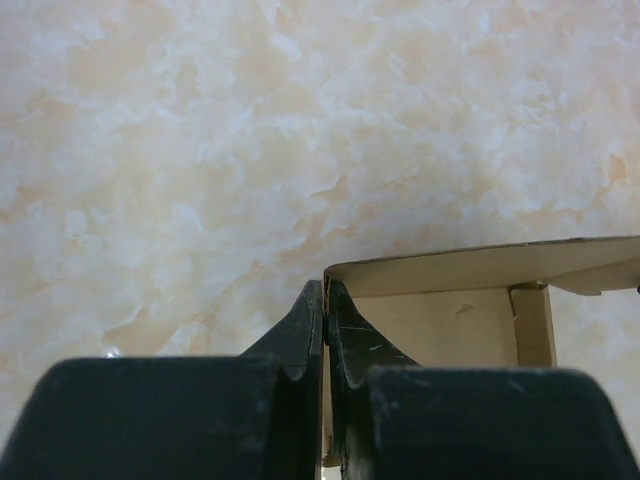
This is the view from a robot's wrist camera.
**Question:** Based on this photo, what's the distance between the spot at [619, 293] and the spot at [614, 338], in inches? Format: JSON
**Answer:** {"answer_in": 1.2}

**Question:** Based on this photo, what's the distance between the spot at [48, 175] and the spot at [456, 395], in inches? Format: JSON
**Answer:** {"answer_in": 10.9}

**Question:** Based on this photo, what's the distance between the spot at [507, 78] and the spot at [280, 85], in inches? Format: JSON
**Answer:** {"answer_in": 6.6}

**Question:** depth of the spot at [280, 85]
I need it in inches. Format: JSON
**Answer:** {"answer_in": 10.4}

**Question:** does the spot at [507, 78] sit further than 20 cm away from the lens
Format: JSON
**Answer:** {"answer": true}

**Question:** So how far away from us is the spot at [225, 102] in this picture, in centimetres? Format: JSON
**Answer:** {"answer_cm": 25.8}

